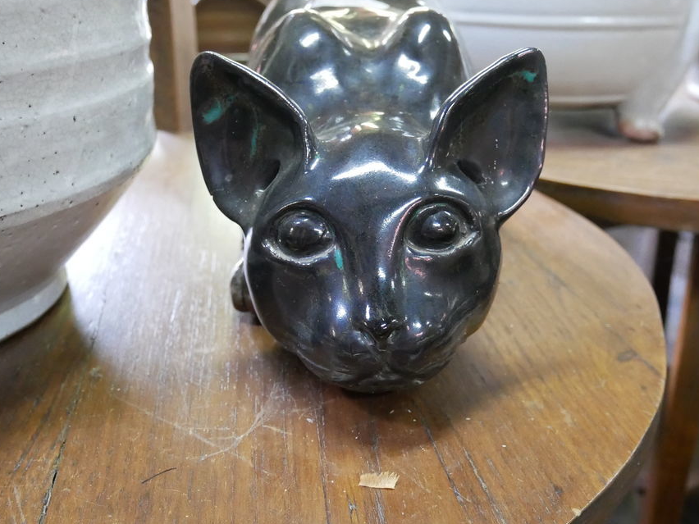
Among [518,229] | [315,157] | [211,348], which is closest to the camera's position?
[315,157]

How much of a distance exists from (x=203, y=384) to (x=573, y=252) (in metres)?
0.31

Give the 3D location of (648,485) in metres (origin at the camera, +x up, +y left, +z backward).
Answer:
(-0.24, -0.32, -0.81)

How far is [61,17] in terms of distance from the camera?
0.34 metres

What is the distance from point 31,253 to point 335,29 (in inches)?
8.3

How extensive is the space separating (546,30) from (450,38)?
0.27 metres

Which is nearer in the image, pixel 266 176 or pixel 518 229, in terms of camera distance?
pixel 266 176

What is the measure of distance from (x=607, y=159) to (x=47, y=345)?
525mm

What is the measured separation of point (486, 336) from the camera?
45 centimetres

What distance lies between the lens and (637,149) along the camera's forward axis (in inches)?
29.7

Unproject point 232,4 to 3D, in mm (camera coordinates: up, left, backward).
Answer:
(392, 179, -1189)

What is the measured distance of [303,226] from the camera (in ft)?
1.14

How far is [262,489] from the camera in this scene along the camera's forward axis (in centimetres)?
32

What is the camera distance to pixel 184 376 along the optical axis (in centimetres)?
40

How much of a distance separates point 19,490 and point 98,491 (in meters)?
0.03

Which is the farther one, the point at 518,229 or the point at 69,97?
the point at 518,229

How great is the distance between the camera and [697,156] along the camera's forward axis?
72 cm

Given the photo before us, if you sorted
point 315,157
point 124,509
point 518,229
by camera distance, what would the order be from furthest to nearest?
point 518,229 → point 315,157 → point 124,509

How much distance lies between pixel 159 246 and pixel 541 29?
38 cm

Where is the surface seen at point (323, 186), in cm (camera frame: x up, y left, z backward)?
(3, 1, -35)

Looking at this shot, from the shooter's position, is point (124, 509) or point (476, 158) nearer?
point (124, 509)

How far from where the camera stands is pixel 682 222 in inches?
23.8

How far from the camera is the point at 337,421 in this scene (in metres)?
0.37
